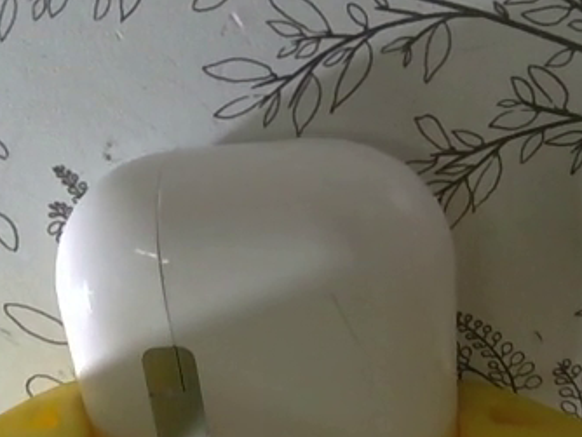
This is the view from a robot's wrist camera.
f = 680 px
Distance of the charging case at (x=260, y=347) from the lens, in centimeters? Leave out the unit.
7
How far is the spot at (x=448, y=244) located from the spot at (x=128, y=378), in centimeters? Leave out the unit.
4
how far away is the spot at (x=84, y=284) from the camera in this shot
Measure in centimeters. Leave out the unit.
7
